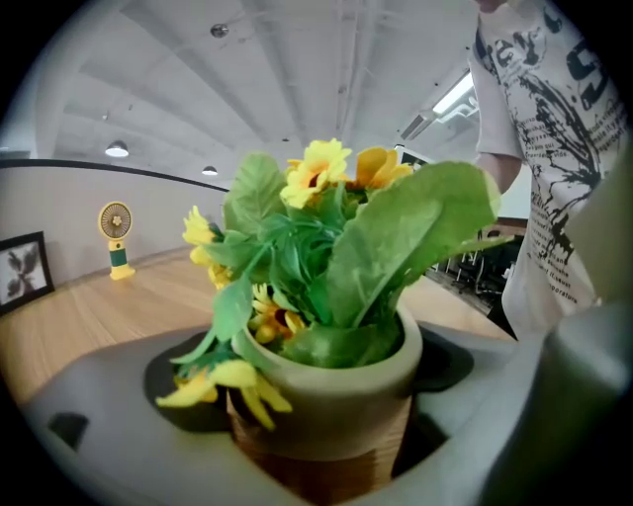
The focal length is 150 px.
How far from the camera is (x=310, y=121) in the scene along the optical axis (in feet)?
10.184

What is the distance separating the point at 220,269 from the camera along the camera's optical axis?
0.315ft

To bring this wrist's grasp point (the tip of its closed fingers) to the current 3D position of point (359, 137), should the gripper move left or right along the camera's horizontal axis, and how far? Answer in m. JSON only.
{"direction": "right", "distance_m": 1.195}

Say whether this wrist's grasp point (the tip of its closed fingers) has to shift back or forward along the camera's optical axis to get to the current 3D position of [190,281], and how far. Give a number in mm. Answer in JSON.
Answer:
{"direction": "forward", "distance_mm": 110}

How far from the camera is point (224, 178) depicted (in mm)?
4506

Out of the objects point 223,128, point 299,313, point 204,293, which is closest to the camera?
point 299,313

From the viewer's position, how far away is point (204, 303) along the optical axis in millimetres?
169

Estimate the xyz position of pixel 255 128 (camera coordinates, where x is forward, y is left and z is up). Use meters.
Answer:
(3.348, 1.731, 3.442)

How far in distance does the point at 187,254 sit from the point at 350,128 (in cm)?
443.8

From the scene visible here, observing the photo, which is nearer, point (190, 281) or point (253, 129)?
point (190, 281)

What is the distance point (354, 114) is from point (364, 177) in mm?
3964

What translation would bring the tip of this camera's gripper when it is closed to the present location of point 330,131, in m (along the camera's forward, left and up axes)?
(3.385, -0.379, 3.353)

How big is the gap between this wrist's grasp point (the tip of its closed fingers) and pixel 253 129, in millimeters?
5127

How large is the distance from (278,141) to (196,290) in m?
5.443

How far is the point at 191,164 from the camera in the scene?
400.9 centimetres

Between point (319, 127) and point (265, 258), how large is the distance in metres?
4.672

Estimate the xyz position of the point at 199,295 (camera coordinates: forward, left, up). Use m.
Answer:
(0.187, 0.178, -0.068)

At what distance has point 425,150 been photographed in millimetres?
2979

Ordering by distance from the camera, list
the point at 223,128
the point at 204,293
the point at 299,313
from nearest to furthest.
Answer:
the point at 299,313 → the point at 204,293 → the point at 223,128

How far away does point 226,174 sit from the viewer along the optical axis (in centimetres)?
447.0

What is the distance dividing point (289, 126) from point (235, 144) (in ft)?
6.864

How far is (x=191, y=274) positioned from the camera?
0.247m

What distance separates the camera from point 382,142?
3.570 m

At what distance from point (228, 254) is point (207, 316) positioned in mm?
120

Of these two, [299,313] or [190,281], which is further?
[190,281]

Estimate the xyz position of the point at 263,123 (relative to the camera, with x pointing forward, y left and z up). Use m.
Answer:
(3.120, 1.417, 3.393)

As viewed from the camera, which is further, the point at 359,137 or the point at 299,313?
the point at 359,137
